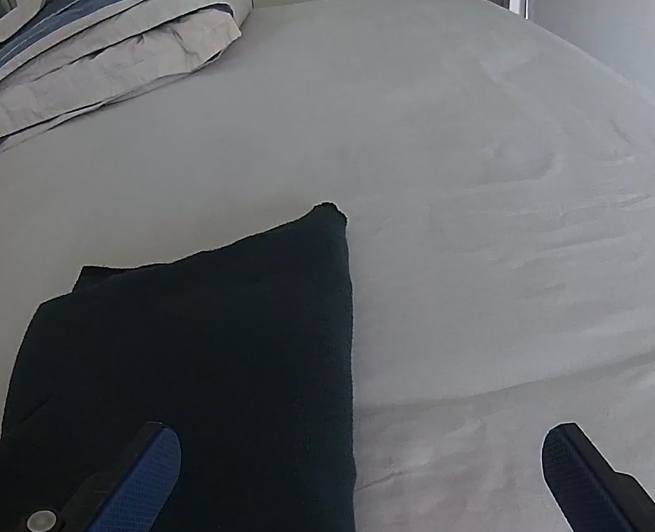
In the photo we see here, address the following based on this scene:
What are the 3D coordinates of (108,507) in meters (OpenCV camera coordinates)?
(-0.047, 0.048, 0.073)

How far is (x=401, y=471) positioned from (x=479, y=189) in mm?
332

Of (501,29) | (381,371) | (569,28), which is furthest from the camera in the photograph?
(569,28)

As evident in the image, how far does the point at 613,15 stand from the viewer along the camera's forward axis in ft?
4.753

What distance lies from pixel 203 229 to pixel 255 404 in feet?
0.864

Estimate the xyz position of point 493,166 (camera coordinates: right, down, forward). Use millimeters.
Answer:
(203, -128, 514)

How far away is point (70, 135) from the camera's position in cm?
76.0

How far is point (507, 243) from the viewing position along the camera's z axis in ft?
1.375

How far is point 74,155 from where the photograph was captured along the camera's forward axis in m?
0.684

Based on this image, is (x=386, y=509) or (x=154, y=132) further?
(x=154, y=132)

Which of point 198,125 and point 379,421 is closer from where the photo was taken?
point 379,421

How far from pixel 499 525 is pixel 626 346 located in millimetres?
201

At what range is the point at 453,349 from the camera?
34.2cm

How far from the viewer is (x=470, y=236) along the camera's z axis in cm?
42.9

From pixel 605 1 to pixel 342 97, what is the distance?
1760 millimetres

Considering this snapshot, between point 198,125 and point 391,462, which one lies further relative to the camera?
point 198,125

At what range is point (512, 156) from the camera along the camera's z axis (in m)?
0.527

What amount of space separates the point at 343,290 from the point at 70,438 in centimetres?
23.4

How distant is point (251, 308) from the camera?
0.312m

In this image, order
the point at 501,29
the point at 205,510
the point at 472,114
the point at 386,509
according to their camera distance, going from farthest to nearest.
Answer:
the point at 501,29
the point at 472,114
the point at 386,509
the point at 205,510

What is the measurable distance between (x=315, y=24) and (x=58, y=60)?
651 millimetres

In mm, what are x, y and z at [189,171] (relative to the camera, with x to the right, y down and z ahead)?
(-185, -128, 566)

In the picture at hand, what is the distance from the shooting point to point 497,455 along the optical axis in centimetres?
27.6
